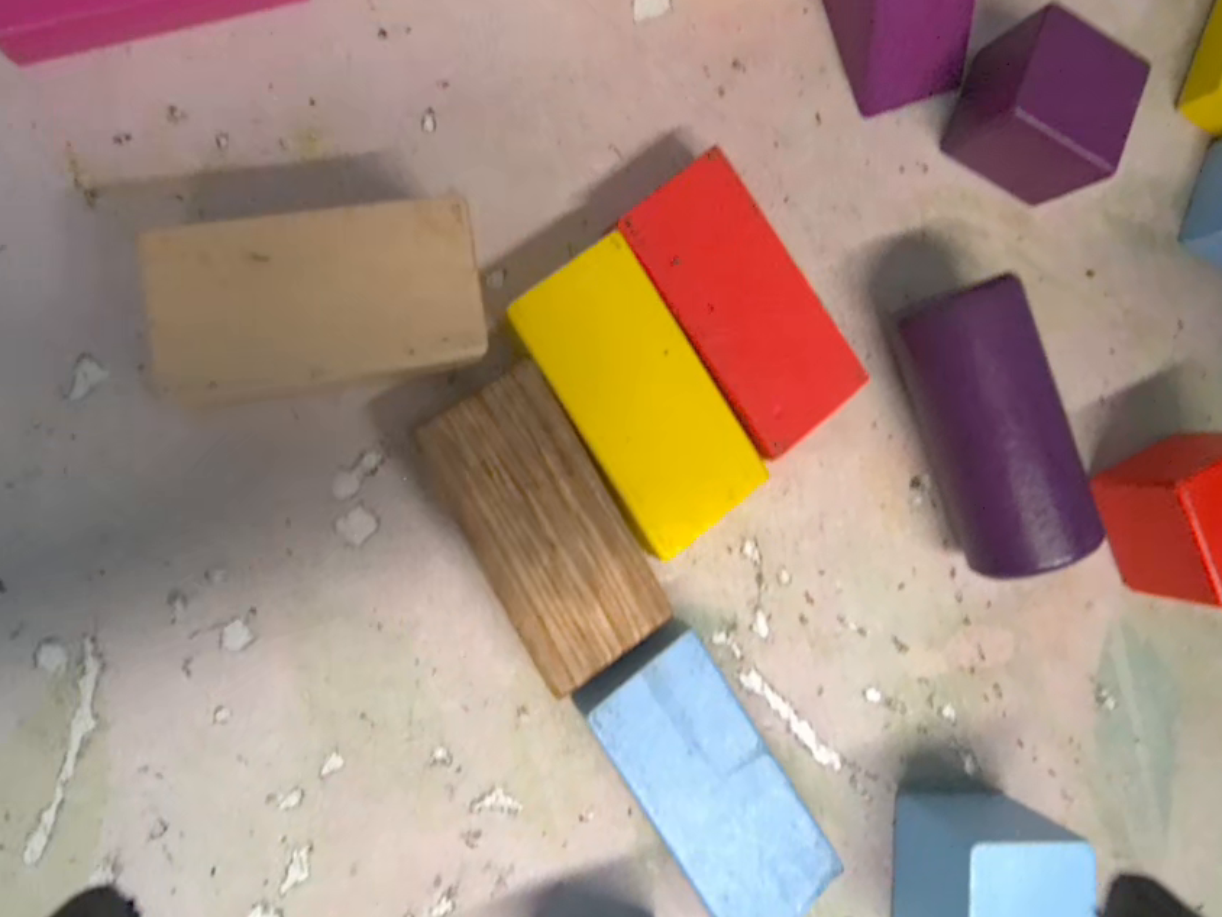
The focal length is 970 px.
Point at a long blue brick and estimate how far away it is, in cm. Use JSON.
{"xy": [711, 791], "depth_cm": 19.9}
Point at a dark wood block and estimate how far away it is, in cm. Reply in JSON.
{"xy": [542, 530], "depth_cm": 19.4}
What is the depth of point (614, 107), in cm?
22.0
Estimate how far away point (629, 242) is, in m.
0.203
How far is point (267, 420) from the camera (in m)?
0.198
